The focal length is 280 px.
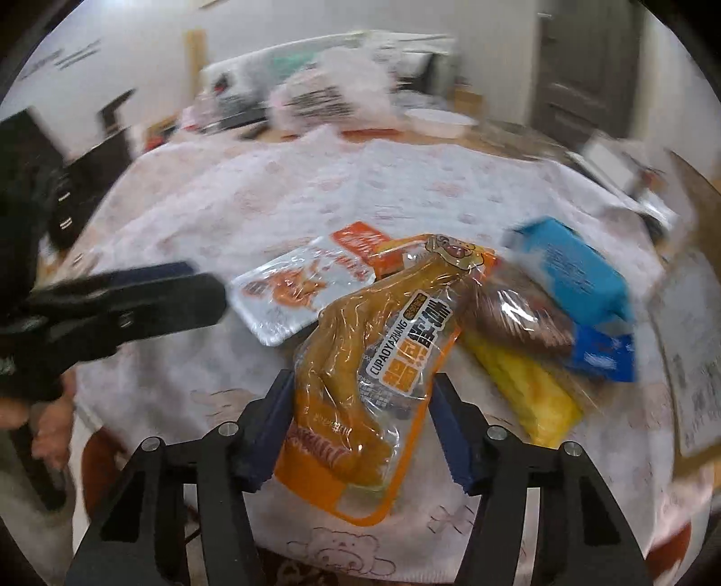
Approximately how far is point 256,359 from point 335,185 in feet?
0.71

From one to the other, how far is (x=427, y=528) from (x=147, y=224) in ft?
1.32

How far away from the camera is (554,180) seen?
32.2 cm

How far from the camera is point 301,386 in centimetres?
10.5

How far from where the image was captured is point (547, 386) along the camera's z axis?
11.5 cm

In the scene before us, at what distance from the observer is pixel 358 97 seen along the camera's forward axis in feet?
1.17

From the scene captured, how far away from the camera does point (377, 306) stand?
0.12 m

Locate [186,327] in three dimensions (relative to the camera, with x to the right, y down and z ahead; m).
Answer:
(-0.061, 0.007, 0.084)

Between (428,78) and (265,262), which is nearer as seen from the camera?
(265,262)

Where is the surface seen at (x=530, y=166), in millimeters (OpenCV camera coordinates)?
(280, -231, 348)

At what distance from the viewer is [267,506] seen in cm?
9.8

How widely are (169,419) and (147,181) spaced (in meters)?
0.40

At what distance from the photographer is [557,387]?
11.4 cm

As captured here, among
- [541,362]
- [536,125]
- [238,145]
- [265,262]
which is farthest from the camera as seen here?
[536,125]

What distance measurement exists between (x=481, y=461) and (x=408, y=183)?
0.29 metres

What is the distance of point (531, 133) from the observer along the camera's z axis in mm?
430

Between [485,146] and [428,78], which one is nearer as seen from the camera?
[485,146]

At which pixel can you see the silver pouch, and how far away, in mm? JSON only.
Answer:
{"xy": [288, 293], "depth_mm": 164}

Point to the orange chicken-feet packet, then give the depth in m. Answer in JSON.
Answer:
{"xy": [378, 342], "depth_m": 0.116}
